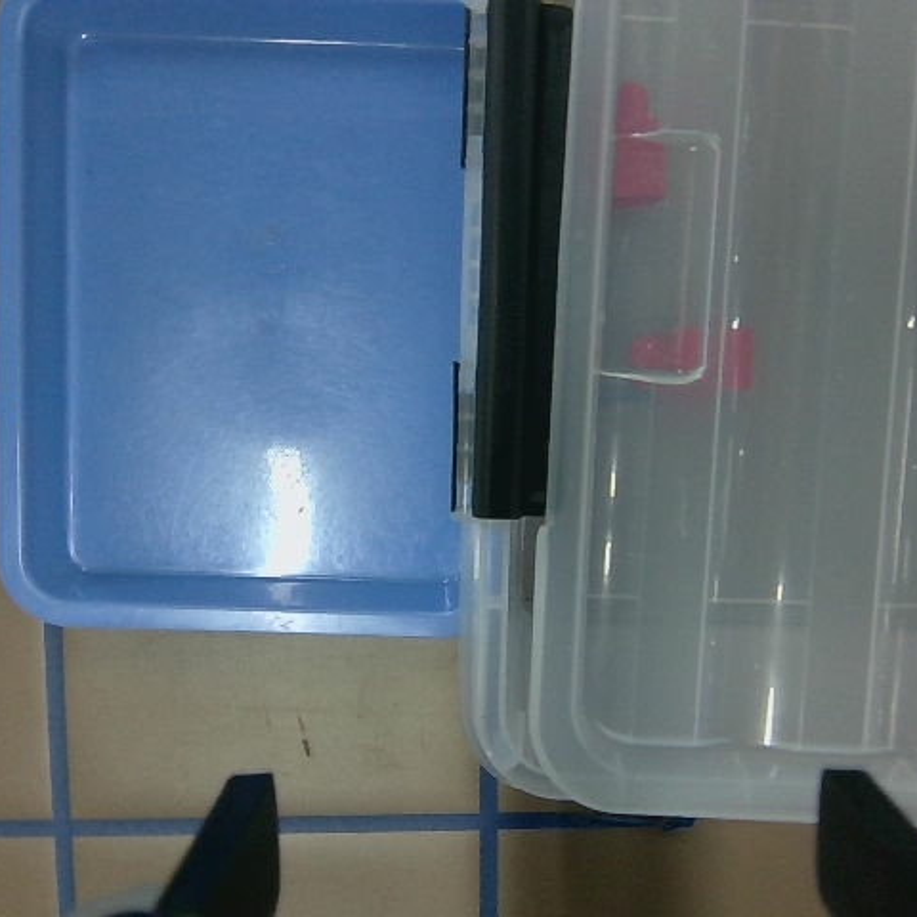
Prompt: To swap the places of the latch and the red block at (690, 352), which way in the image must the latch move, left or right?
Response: Right.

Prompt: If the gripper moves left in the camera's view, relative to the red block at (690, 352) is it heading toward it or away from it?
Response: Away from it.

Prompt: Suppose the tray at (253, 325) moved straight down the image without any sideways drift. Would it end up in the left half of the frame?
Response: Yes.

